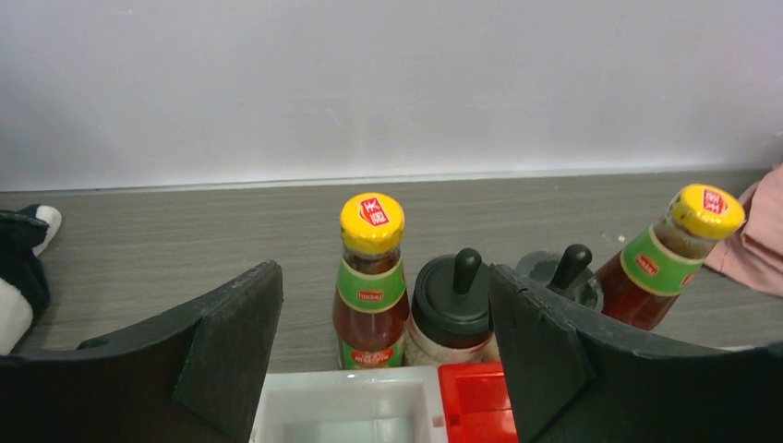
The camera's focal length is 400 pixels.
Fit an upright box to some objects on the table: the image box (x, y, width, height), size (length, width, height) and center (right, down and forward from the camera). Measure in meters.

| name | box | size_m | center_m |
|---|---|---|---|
| sauce bottle with yellow cap | [332, 193, 78, 177] | [0.043, 0.042, 0.189] | [-0.011, 0.068, 0.261] |

